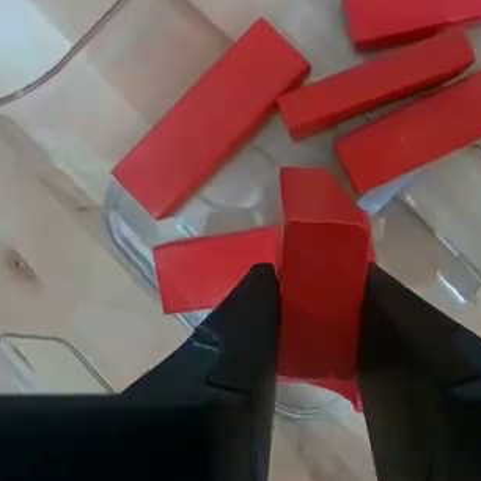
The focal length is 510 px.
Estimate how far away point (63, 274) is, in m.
0.23
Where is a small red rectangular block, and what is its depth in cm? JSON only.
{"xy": [480, 106], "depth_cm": 20.2}
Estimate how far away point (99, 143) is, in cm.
23.2
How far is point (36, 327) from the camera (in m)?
0.24
